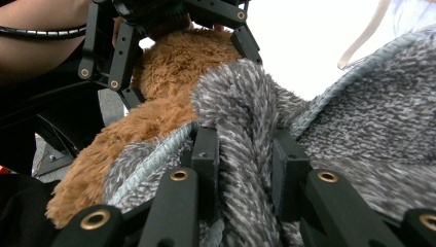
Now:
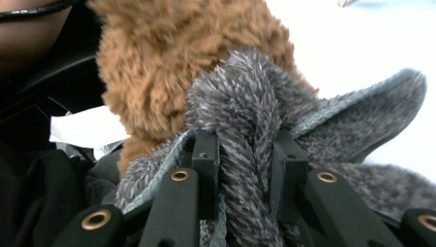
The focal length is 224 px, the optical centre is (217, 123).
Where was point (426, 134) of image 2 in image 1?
hidden
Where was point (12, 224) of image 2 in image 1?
out of view
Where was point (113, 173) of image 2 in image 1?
hidden
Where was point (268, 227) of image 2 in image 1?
moved
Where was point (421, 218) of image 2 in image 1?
on the gripper
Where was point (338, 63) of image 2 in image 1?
hidden
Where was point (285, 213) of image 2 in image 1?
on the gripper
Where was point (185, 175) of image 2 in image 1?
on the gripper
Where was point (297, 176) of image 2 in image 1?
on the gripper
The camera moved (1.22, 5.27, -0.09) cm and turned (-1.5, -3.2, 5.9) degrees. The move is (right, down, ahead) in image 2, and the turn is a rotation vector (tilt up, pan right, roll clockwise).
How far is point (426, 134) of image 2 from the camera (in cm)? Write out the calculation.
Same point in image 1: hidden, so can't triangulate
Estimated depth ≈ 15.6 cm
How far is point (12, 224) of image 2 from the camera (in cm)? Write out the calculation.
Same point in image 1: out of view, so can't triangulate
Estimated depth ≈ 20.7 cm
